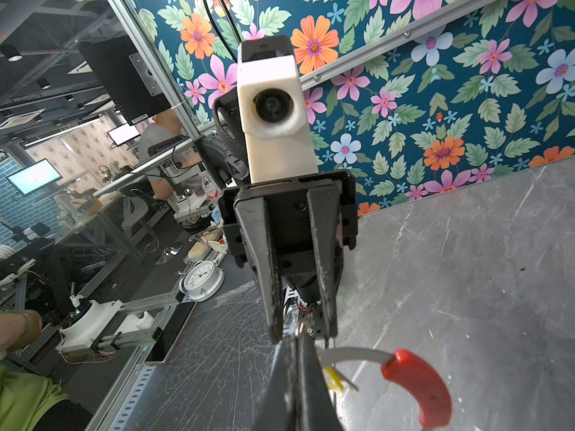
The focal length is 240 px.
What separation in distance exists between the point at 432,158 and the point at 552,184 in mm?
256

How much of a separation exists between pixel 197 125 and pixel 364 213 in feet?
1.931

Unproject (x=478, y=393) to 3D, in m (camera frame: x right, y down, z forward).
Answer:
(0.263, 0.229, 0.330)

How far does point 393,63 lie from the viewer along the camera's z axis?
571 millimetres

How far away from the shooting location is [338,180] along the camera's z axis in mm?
181

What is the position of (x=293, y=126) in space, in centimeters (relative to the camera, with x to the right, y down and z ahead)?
(0.4, -4.9, 13.9)

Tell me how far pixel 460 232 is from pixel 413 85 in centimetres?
35.5

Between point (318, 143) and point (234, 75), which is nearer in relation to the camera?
point (234, 75)

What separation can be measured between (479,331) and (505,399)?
8.9 centimetres

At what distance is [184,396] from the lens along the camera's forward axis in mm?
526

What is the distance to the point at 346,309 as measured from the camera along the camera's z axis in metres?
0.518

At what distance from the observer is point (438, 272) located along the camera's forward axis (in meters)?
0.487

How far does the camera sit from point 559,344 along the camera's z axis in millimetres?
327

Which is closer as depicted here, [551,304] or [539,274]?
[551,304]

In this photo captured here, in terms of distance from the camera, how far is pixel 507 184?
0.574m

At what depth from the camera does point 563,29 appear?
1.588 feet

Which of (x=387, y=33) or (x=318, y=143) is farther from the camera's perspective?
(x=318, y=143)
